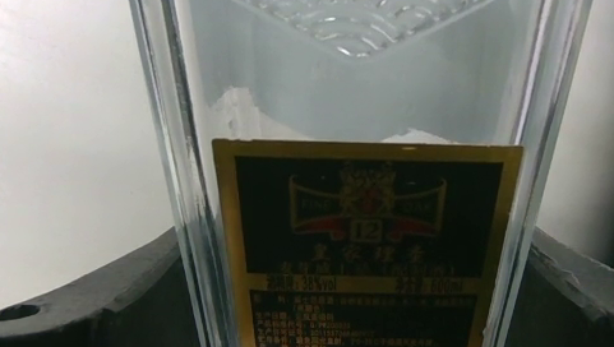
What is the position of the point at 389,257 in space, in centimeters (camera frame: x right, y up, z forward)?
(1.2, -1.2, 8.1)

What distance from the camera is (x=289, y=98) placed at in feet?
0.233

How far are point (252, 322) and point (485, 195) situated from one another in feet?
0.138

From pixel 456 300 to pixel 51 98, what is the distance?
0.248 metres

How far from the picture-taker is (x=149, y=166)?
0.308 meters

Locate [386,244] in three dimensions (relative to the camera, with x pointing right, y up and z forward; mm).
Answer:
(12, -10, 80)

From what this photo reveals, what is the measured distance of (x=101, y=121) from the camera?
0.290 metres

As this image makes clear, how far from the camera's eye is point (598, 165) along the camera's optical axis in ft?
1.447

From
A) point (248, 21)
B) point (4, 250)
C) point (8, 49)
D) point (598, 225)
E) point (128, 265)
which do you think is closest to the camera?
point (248, 21)

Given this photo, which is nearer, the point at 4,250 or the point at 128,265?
the point at 128,265

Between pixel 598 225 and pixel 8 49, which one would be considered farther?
pixel 598 225

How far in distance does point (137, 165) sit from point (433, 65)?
25.8cm

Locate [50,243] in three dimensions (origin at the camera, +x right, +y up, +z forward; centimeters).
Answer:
(-13.3, -3.6, 30.5)

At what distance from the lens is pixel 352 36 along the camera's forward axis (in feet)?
0.220

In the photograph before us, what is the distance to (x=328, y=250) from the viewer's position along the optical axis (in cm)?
8.1

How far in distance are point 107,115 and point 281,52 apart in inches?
9.51

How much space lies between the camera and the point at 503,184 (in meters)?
0.075

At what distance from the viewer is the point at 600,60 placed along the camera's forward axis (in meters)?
0.400

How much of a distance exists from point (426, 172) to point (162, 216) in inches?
10.48

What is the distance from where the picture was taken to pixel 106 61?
279 millimetres

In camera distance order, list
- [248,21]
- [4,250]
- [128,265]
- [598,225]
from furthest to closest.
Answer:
[598,225], [4,250], [128,265], [248,21]

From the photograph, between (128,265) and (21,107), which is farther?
(21,107)

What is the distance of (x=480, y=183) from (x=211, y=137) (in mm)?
37
